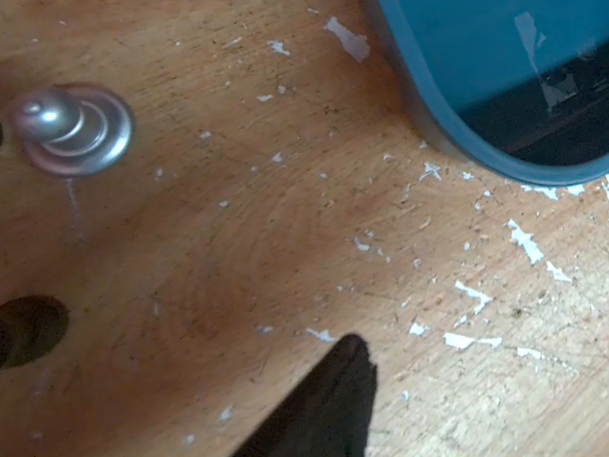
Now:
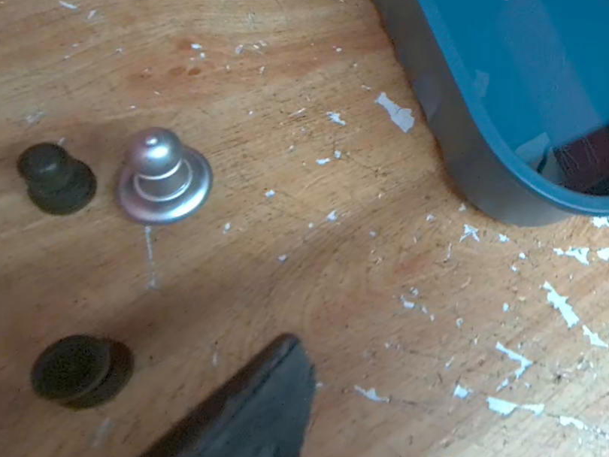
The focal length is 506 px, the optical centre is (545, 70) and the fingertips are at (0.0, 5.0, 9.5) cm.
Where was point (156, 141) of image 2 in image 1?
[44, 106]
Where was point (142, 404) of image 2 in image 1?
[81, 355]
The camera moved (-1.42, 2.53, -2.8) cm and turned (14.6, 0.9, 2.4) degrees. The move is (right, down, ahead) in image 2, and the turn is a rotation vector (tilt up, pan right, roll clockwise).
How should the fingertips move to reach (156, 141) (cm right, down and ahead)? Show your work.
Same point in image 1: (44, 106)
Lens distortion: small
With the camera's turn undone = (44, 106) rotated by (-14.6, -0.9, -2.4) degrees = (2, 266)
Parallax in x = 2 − 156 = -154 px
Pixels from centre = 2 − 545 = -543 px
Depth = (focal length × move right − pixels from centre × move ahead) / parallax = (506 × (-1.42) − (-543) × (-2.8)) / (-154) = (-718.52 − 1520.4) / (-154) = -2238.92 / (-154) = 14.5 cm
Right of the camera = (x − centre x) × depth / focal length = (156 − 545) × 14.5 / 506 = -11.1 cm
Down from the camera = (y − centre y) × depth / focal length = (141 − 70) × 14.5 / 506 = 2.0 cm
From the fingertips = (right, down, depth) − fingertips = (-11.1, 2.0, 14.5) − (0.0, 5.0, 9.5) = (-11.1, -3.0, 5.0) cm
Would closing now pinch that exact spot? no
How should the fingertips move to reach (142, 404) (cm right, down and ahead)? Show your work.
Same point in image 1: (81, 355)
Lens distortion: small
With the camera's turn undone = (81, 355) rotated by (-14.6, -0.9, -2.4) degrees = (-21, 592)
Parallax in y = 592 − 404 = 188 px
Pixels from centre = 592 − 70 = 522 px
Depth = (focal length × move down − pixels from centre × move ahead) / parallax = (506 × 2.53 − 522 × (-2.8)) / 188 = (1280.18 − (-1461.6)) / 188 = 2741.78 / 188 = 14.6 cm
Right of the camera ≈ -11.7 cm
Down from the camera ≈ 9.1 cm
From the fingertips = (right, down, depth) − fingertips = (-11.7, 9.1, 14.6) − (0.0, 5.0, 9.5) = (-11.7, 4.1, 5.1) cm
Would closing now pinch that exact spot? no
